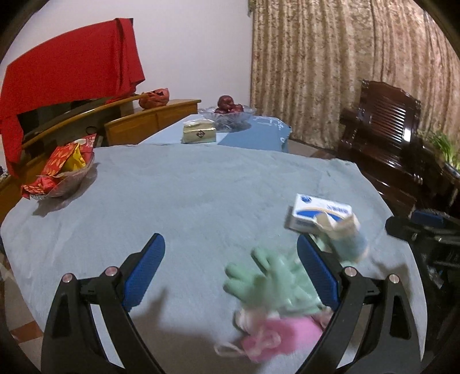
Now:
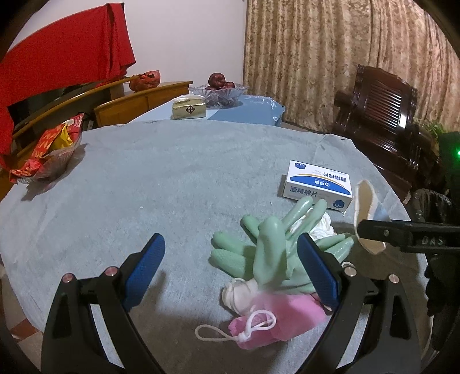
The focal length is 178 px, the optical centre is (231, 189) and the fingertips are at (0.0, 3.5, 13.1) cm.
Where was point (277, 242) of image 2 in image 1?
[283, 271]
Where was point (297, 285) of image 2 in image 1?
[300, 309]
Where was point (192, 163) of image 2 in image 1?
[204, 192]
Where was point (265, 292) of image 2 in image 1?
[273, 316]
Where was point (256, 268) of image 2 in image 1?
[265, 295]
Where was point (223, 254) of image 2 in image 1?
[236, 283]
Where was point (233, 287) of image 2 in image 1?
[245, 312]
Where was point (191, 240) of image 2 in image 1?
[207, 268]
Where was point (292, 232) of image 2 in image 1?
[297, 263]
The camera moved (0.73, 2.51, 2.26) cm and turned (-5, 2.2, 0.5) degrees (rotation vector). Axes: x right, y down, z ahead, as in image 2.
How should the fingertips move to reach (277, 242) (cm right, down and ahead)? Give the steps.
In image 1: (283, 271)
Lens distortion: too large to triangulate
Depth ≈ 13.3 cm
Right of the camera ≈ 3.6 cm
Down from the camera ≈ 4.2 cm
From the fingertips = (right, down, depth) − fingertips = (3.6, 4.2, 13.3) − (0.0, 3.5, 13.1) = (3.6, 0.7, 0.2) cm
Between the fingers? maybe
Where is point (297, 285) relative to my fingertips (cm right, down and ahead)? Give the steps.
In image 1: (300, 309)
Lens distortion: too large to triangulate
Depth ≈ 13.0 cm
Right of the camera ≈ 5.7 cm
Down from the camera ≈ 8.3 cm
From the fingertips = (right, down, depth) − fingertips = (5.7, 8.3, 13.0) − (0.0, 3.5, 13.1) = (5.7, 4.8, -0.1) cm
Between the fingers? no
